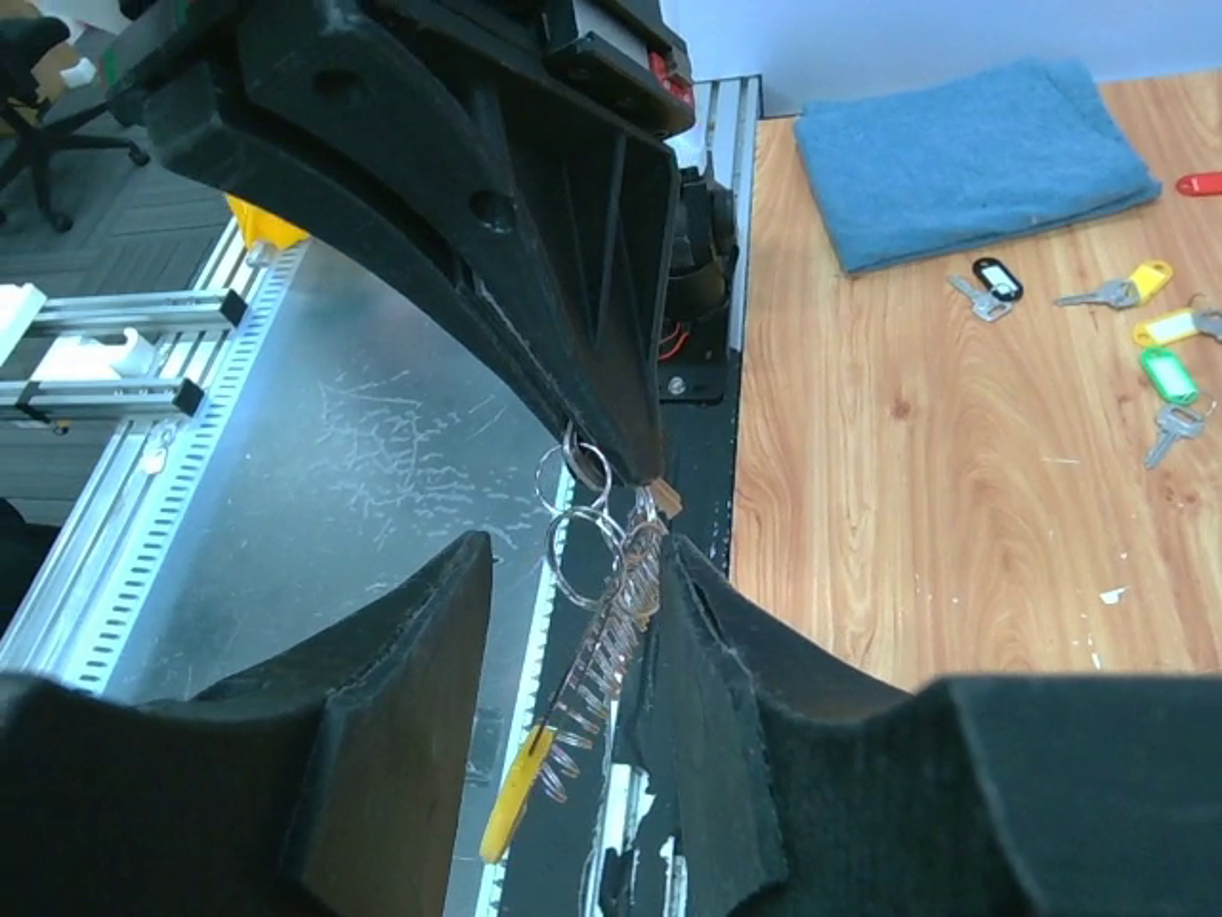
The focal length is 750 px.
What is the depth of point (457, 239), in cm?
13.7
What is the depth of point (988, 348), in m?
0.541
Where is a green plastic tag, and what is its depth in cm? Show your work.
Position in the image: (1159, 363)
Edges: (1151, 348), (1188, 404)
Span in pixels = sqrt((1188 - 1151)^2 + (404 - 348)^2) = 67 px
True span: about 4.6 cm
Distance from the camera = focal length * true span / span in pixels = 750 * 4.6 / 67 = 51.5 cm
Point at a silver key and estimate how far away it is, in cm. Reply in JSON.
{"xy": [1177, 421], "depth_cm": 48.0}
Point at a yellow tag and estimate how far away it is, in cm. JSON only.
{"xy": [1152, 276], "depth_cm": 53.7}
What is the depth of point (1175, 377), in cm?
49.2
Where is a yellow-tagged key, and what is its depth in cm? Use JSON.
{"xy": [1173, 325], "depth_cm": 51.3}
